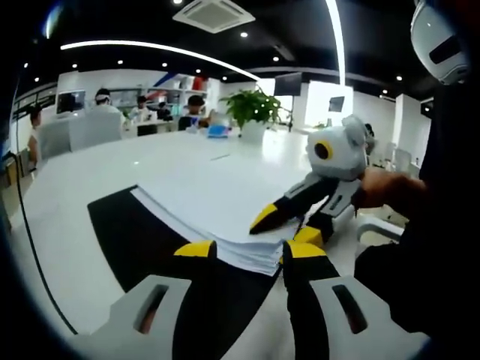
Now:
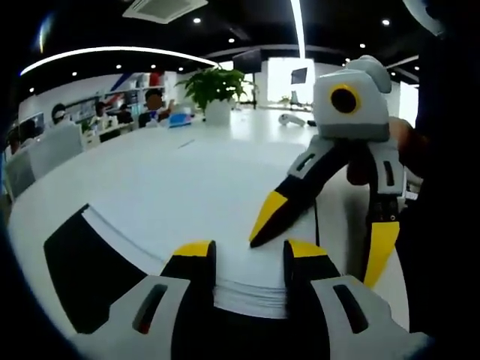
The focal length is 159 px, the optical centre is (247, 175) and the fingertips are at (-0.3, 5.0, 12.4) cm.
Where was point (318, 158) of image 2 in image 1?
[305, 187]
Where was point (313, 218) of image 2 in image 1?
[297, 225]
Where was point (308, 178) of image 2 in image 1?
[294, 199]
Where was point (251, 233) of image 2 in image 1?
[251, 226]
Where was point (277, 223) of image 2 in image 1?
[268, 222]
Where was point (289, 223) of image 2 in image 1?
[278, 224]
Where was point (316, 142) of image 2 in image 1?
[308, 176]
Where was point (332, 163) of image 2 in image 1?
[316, 192]
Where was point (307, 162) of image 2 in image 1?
[299, 189]
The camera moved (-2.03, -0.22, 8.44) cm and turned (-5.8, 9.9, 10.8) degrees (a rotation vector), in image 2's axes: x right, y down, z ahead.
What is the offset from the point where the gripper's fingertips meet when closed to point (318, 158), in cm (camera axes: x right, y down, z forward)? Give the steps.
Same point in image 1: (305, 187)
Lens distortion: small
Corrected for the turn = (305, 187) rotated by (5.8, -9.9, -10.8) degrees = (275, 163)
Disparity in x = 275 - 318 = -43 px
Pixels from centre = 275 - 247 = 28 px
Depth = (focal length * move right - pixels from centre * move ahead) / disparity = (159 * (-2.03) - 28 * 8.44) / (-43) = (-322.77 - 236.32) / (-43) = -559.09 / (-43) = 13.0 cm
Right of the camera ~ 6.3 cm
Down from the camera ~ -1.5 cm
From the fingertips = (right, down, depth) - fingertips = (6.3, -1.5, 13.0) - (-0.3, 5.0, 12.4) = (6.6, -6.5, 0.6) cm
Is that point where the fingertips would close? no
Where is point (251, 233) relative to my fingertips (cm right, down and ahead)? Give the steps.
Same point in image 1: (251, 226)
Lens distortion: too large to triangulate
Estimated depth ~ 12.4 cm
Right of the camera ~ 0.3 cm
Down from the camera ~ 4.7 cm
From the fingertips = (right, down, depth) - fingertips = (0.3, 4.7, 12.4) - (-0.3, 5.0, 12.4) = (0.6, -0.3, 0.0) cm
Is that point where the fingertips would close? yes
